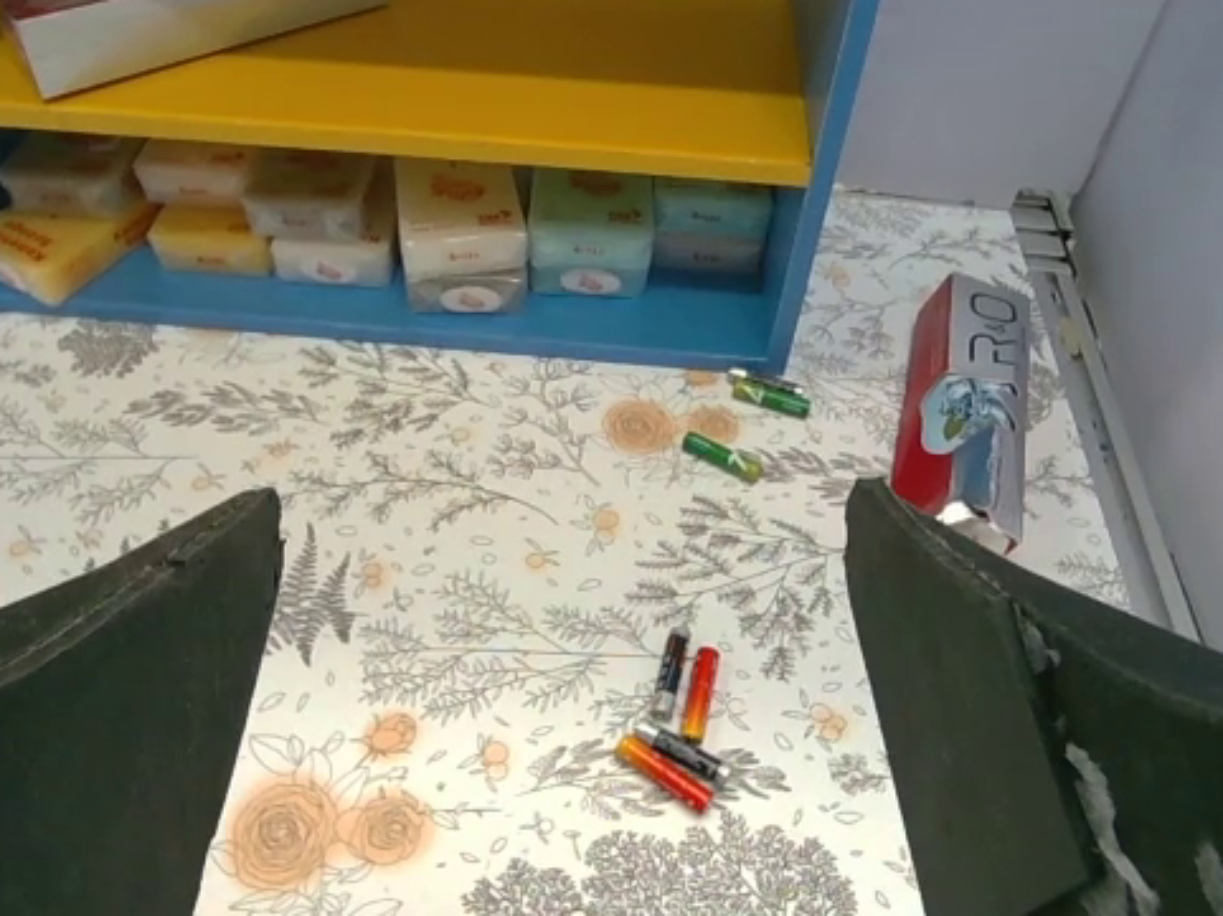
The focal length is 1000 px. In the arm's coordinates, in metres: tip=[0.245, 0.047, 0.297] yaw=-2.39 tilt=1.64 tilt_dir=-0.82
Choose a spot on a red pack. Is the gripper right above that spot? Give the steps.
Red pack: at (965, 404)
Where the gripper would land: below the image
Offset right in the image ~ 0.206 m
Offset up in the image ~ 0.256 m
Image right, in the arm's axes = (cos(yaw), sin(yaw)) = (cos(-2.39), sin(-2.39)) = (-0.731, -0.683)
Image up, in the arm's axes = (-sin(yaw), cos(yaw)) = (0.683, -0.731)
Move = offset right * image right + offset up * image up = 0.206 * (-0.731, -0.683) + 0.256 * (0.683, -0.731) = (0.024, -0.328) m
Target = tip + move = (0.245, 0.047) + (0.024, -0.328) = (0.269, -0.281) m
Length of the move = sqrt(0.024**2 + (-0.328)**2) = 0.329 m
Lined up (within 0.02 m)? 0.329 >= 0.02, so no
